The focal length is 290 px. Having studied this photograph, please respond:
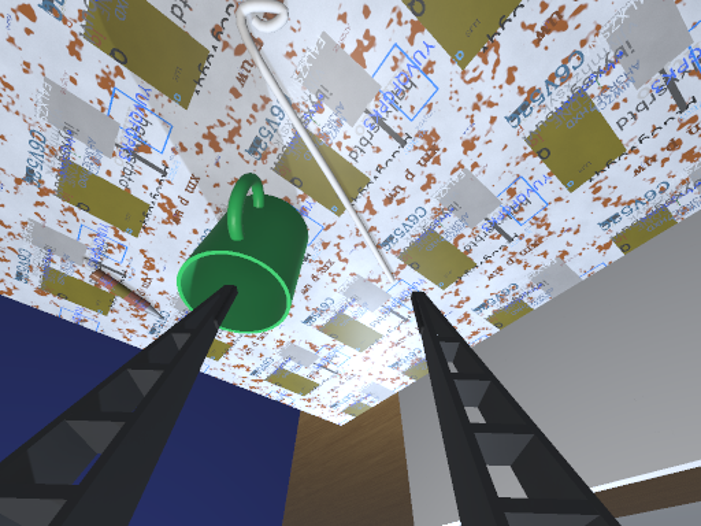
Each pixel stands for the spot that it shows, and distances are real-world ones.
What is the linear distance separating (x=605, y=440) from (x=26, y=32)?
72.3 cm

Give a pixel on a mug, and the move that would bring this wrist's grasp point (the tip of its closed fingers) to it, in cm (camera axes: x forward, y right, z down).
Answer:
(260, 243), offset (9.9, -5.7, -2.7)

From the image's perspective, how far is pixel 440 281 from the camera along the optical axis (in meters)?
0.335

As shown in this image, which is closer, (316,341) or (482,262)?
(482,262)

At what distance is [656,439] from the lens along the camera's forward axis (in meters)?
0.346

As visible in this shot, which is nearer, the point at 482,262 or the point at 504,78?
the point at 504,78

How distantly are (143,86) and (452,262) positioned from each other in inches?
12.75

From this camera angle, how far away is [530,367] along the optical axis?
504 millimetres

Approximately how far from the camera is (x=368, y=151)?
25.0cm

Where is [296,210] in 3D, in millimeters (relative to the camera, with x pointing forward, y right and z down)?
(284, -54, -52)

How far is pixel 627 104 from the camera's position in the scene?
0.226 m

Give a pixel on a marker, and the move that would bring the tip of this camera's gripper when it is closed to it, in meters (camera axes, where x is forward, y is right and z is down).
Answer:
(123, 292), offset (0.226, -0.261, 0.023)

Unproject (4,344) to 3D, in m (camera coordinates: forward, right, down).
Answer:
(0.480, -0.581, 0.137)

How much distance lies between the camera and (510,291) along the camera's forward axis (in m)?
0.342

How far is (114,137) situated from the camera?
0.813 ft

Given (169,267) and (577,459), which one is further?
(577,459)

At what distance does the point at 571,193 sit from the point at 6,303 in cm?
87.5

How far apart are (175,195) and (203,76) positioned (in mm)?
113

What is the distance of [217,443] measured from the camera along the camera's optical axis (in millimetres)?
578
